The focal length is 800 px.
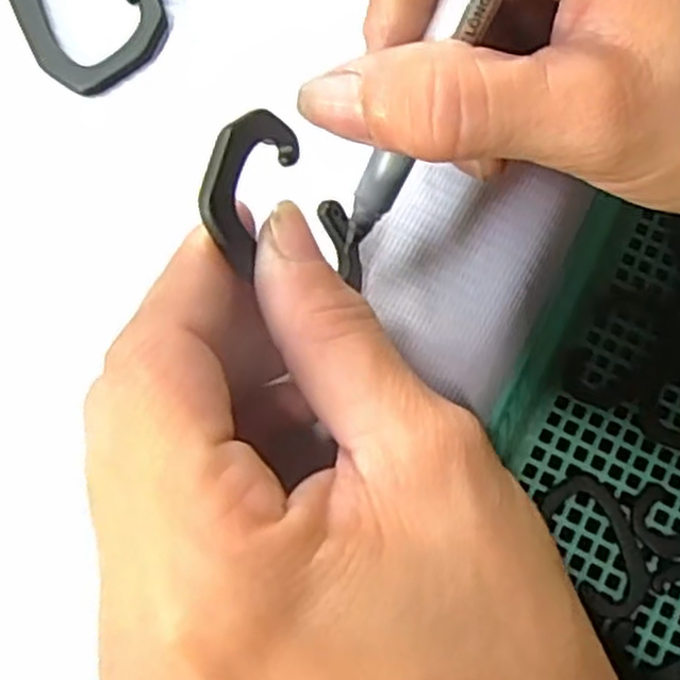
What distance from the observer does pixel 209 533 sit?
11.8cm

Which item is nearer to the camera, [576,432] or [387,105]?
[387,105]

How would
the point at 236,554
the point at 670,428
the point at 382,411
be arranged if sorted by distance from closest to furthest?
1. the point at 236,554
2. the point at 382,411
3. the point at 670,428

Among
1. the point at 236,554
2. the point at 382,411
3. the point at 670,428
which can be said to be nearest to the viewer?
the point at 236,554

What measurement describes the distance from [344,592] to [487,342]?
80mm

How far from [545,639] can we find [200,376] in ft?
0.224

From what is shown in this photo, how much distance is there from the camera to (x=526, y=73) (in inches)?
5.24

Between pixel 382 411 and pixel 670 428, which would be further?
pixel 670 428

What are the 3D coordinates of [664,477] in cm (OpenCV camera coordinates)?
(13.0, 5.5, 31.6)

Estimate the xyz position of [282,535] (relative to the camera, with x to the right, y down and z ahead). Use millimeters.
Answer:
(-8, 28, 120)

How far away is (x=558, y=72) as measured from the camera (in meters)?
0.132

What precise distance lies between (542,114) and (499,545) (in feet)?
0.238

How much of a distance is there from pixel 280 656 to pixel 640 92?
105mm

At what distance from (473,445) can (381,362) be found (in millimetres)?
22

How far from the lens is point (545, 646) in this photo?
0.129 meters

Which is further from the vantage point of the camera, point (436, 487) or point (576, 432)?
point (576, 432)

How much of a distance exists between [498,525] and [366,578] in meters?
0.025

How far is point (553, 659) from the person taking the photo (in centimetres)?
12.9

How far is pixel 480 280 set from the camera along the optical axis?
0.610 ft

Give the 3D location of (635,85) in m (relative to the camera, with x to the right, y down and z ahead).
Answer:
(0.051, -0.044, 0.131)

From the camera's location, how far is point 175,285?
0.456ft

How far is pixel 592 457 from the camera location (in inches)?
12.57

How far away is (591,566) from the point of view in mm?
312
